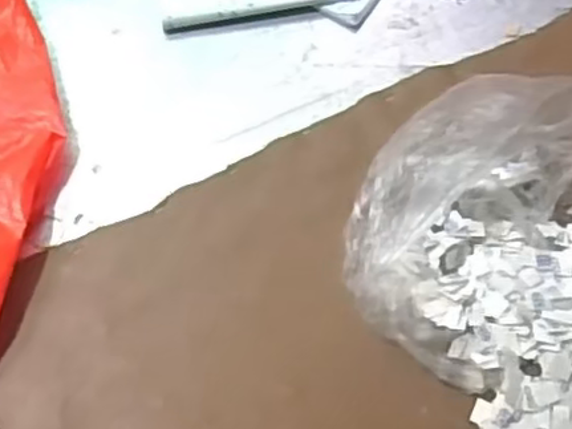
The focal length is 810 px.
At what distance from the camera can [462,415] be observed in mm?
681

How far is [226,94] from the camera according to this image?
79.8 cm

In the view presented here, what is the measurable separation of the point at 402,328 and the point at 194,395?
185mm

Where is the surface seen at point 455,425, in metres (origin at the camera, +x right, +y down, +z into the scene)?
(0.143, 0.177, 0.678)

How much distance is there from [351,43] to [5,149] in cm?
35.9

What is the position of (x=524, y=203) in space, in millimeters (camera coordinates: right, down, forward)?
(218, -10, 736)

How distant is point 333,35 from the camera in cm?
84.3

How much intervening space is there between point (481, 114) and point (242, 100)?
233mm

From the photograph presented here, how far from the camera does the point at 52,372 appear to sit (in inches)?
26.80

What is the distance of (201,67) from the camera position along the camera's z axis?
81.5 centimetres

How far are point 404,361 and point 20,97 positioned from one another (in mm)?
424

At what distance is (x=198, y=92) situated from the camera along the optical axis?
31.62 inches

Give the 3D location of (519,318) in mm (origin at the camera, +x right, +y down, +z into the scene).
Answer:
(205, 91, 709)

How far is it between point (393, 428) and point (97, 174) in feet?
1.155

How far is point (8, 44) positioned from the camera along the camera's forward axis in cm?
77.7

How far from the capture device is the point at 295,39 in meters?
0.828

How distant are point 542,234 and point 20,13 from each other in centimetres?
53.7

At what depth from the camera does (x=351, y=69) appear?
831 millimetres
